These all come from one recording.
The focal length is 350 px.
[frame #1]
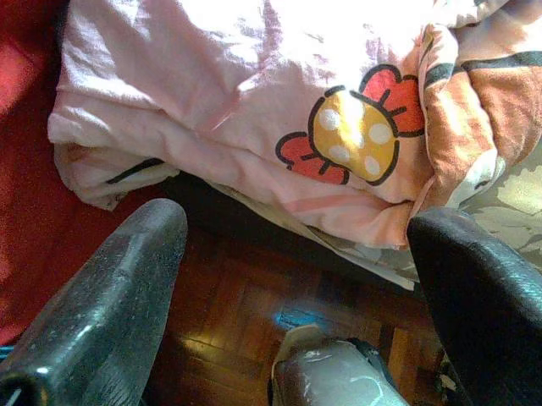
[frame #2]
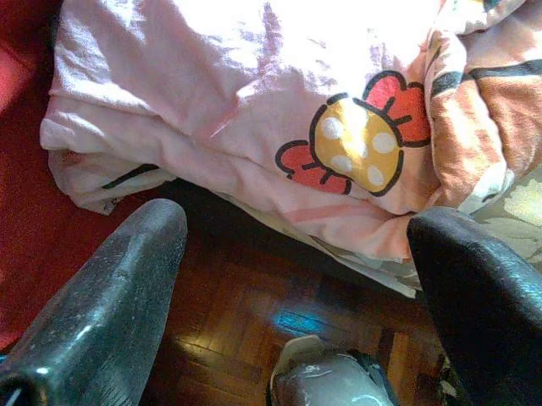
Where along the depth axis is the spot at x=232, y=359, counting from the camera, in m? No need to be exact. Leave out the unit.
0.58

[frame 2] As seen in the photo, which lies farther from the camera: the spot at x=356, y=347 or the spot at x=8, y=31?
spot at x=356, y=347

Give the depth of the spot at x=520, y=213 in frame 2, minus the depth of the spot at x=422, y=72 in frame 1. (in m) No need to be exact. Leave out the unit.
0.04

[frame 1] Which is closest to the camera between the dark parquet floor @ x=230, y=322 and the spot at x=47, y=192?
spot at x=47, y=192

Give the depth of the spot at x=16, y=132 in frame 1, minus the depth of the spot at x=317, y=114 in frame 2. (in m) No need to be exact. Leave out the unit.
0.05

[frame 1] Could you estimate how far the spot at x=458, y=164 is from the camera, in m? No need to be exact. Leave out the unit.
0.20

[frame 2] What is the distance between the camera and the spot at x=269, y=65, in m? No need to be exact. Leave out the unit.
0.23

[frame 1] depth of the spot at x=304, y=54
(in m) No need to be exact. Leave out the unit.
0.23

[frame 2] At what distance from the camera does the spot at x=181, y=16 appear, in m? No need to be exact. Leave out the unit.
0.23

